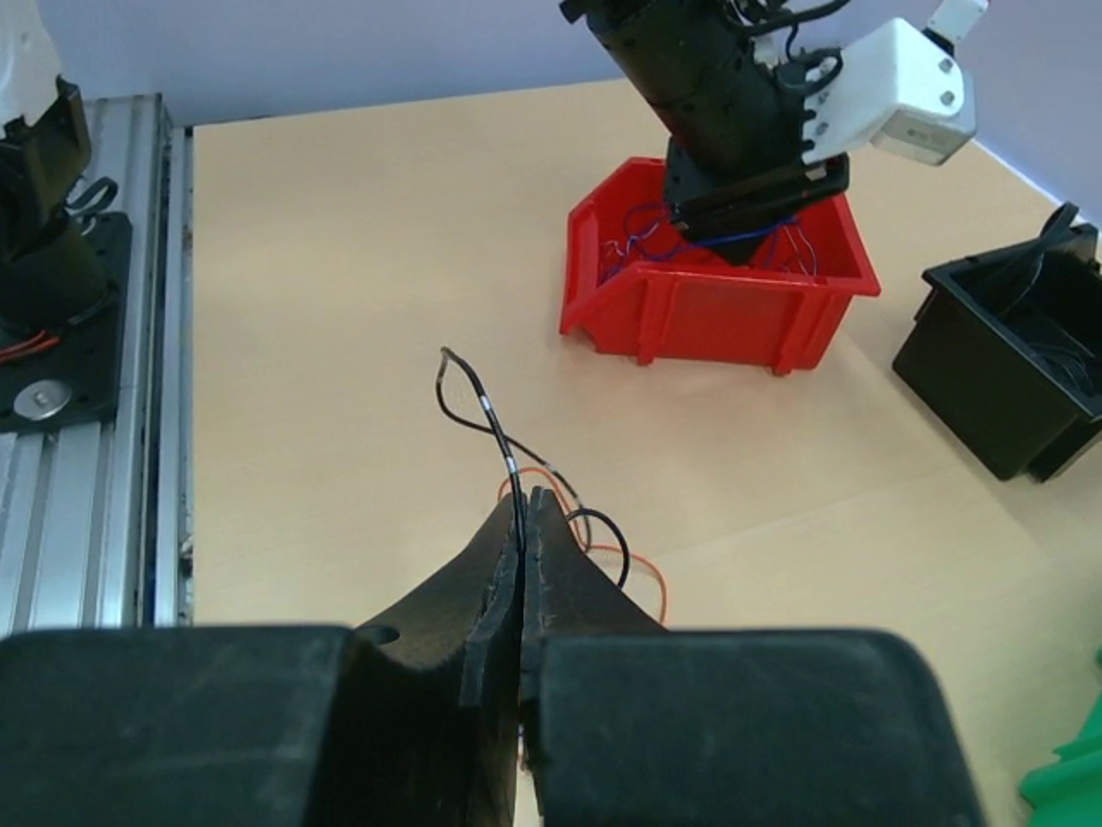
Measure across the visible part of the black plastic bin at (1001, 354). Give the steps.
Actual span: about 13.4 cm
Edge pixels: (997, 250), (997, 476)
Apparent span = 476 - 250 = 226 px
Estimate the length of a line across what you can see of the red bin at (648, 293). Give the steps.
Actual span: about 19.2 cm
Edge pixels: (569, 254), (876, 281)
Apparent span = sqrt((876 - 569)^2 + (281 - 254)^2) = 308 px
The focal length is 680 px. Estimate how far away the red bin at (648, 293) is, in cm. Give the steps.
Distance from the camera = focal length * actual span / apparent span = 680 * 19.2 / 308 = 42.4 cm
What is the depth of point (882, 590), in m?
0.35
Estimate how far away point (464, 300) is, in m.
0.47
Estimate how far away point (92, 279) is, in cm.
42.1
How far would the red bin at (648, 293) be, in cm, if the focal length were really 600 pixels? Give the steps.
Distance from the camera = focal length * actual span / apparent span = 600 * 19.2 / 308 = 37.4 cm
